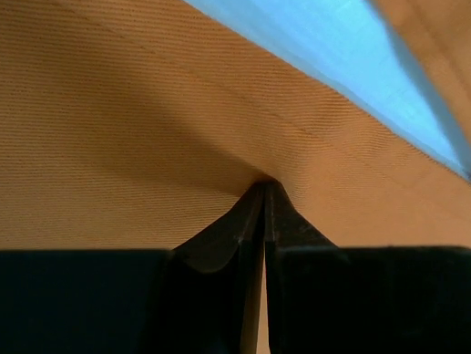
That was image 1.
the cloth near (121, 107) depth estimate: 11 centimetres
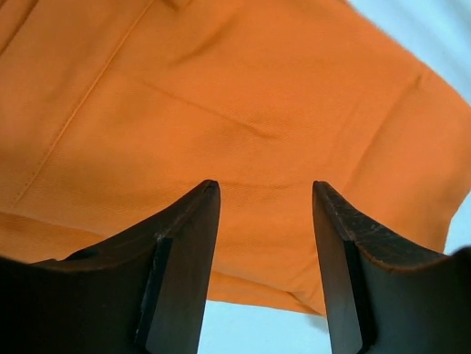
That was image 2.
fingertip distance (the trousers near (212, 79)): 10 centimetres
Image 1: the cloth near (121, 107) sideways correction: left: 4 centimetres
